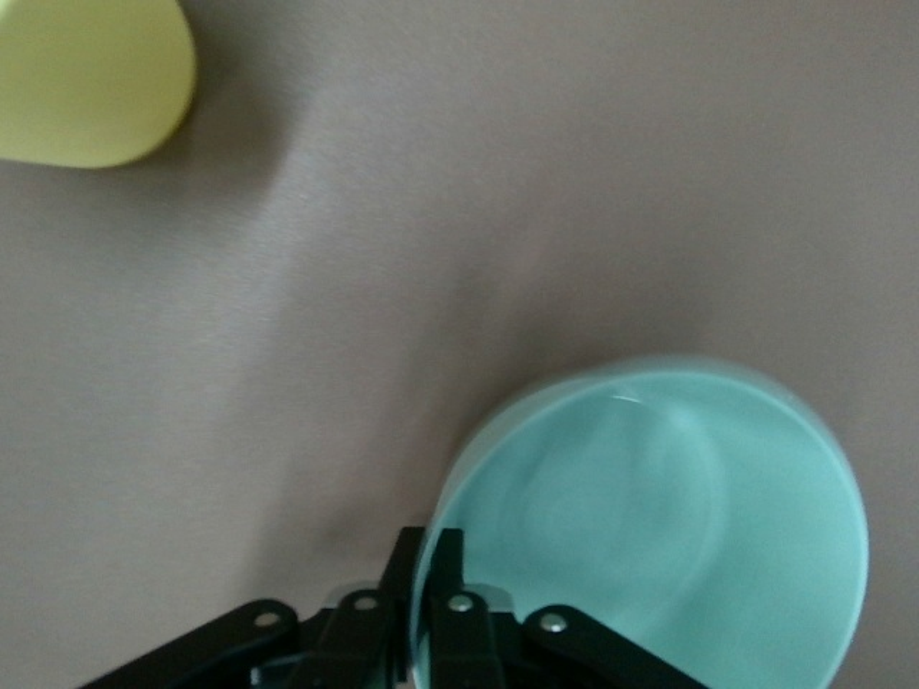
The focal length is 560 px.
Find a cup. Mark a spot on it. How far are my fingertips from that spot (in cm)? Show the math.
Where the fingertips would meet: at (429, 561), depth ≈ 16.4 cm
Cup: at (671, 498), depth ≈ 18.0 cm
Ahead = object depth − fingertip depth = 18.0 − 16.4 = 1.6 cm
Right of the fingertips ≈ 7.8 cm
Down from the fingertips ≈ -1.4 cm
Straight-line distance = √(ahead² + right² + down²) = √(1.6² + 7.8² + (-1.4)²) = 8.1 cm
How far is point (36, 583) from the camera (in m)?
0.157
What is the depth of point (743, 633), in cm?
16.6
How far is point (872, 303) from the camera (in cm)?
17.7
